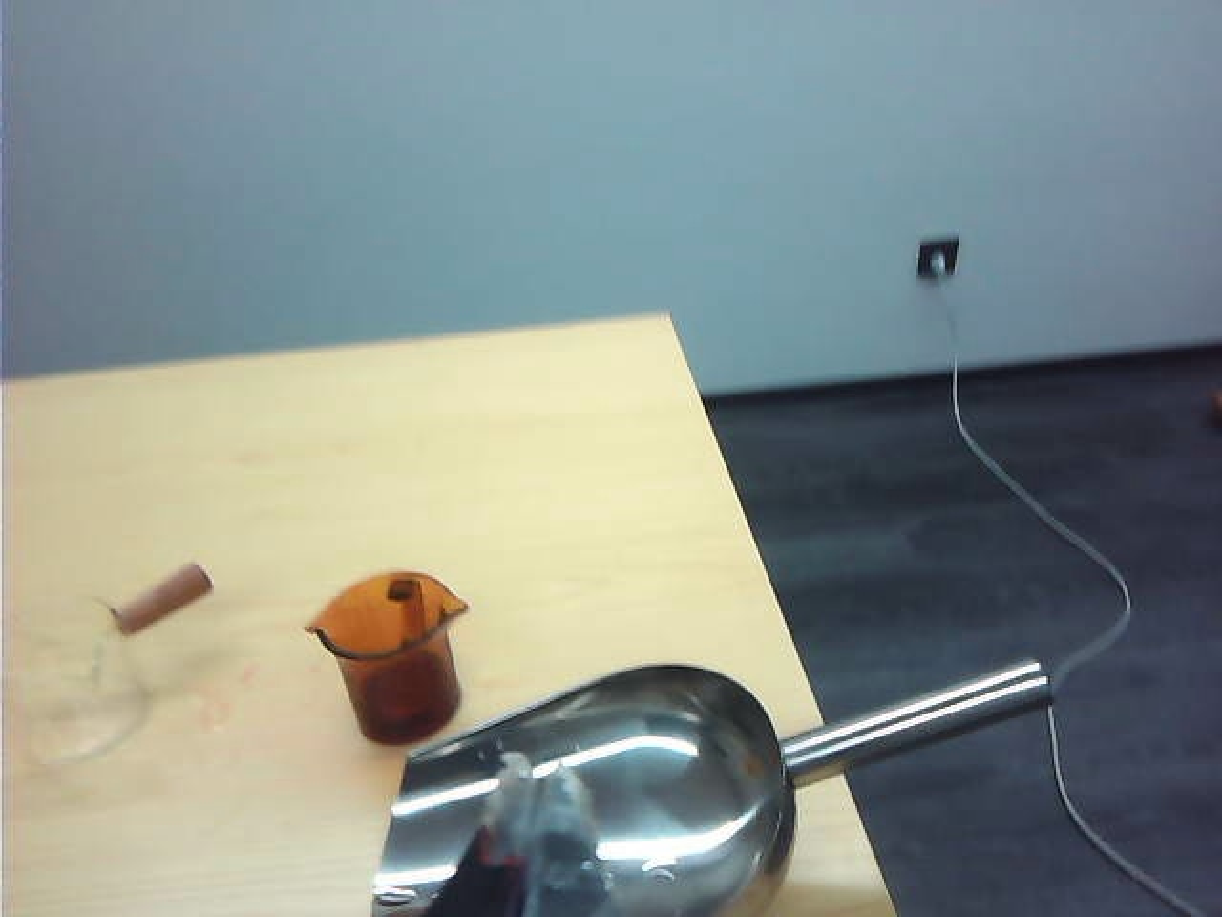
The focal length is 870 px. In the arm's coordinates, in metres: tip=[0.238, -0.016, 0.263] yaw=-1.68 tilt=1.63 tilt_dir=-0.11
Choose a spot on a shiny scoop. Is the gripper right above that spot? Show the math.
Shiny scoop: pixel (631, 784)
Where the gripper would land: below the picture
Offset right in the picture ≈ -0.009 m
Offset up in the picture ≈ 0.182 m
Picture right, in the arm's axes = (cos(yaw), sin(yaw)) = (cos(-1.68), sin(-1.68)) = (-0.109, -0.994)
Picture up, in the arm's axes = (-sin(yaw), cos(yaw)) = (0.994, -0.109)
Move = offset right × picture right + offset up × picture up = -0.009 × (-0.109, -0.994) + 0.182 × (0.994, -0.109) = (0.182, -0.011) m
Goal = tip + move = (0.238, -0.016) + (0.182, -0.011) = (0.420, -0.027) m
Distance to move = √(0.182² + (-0.011)²) = 0.182 m
Lined up (within 0.02 m)? 0.182 ≥ 0.02, so no
